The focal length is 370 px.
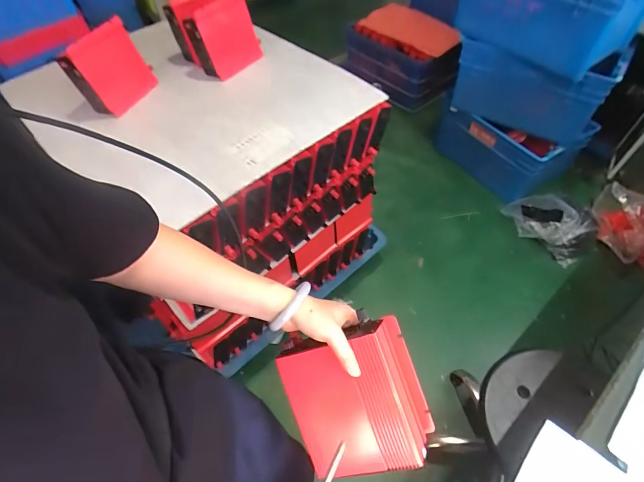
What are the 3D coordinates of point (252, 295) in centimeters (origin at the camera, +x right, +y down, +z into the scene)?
(-8.3, 6.5, 44.3)

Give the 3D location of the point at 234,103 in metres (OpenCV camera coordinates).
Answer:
(-0.234, -0.369, 0.994)

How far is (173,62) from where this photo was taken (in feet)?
3.311

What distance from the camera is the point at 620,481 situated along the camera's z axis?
47.9cm

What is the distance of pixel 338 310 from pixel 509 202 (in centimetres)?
129.1

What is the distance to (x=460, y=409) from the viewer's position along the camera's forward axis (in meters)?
1.186

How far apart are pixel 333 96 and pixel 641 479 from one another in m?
0.961

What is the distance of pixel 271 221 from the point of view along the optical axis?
906 mm

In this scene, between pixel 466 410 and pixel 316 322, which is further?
pixel 466 410

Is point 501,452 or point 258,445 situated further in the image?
point 501,452

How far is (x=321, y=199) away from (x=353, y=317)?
21.71 inches

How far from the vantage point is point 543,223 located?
1.466 metres

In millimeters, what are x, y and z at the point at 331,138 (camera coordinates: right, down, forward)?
(23, -242, 876)

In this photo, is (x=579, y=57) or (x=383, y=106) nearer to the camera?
(x=383, y=106)

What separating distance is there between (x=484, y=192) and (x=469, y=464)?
1.024 meters

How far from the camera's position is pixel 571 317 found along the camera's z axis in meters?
1.299

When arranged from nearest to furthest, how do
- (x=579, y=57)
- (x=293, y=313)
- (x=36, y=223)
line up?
(x=36, y=223)
(x=293, y=313)
(x=579, y=57)

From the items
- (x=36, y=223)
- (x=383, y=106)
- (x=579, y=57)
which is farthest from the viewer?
(x=579, y=57)

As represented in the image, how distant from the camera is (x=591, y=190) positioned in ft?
5.325

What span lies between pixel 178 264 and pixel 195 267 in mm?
19

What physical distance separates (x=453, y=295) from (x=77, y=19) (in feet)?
6.548

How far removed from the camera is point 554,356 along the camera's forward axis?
0.829 meters

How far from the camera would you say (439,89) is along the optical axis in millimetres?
1840
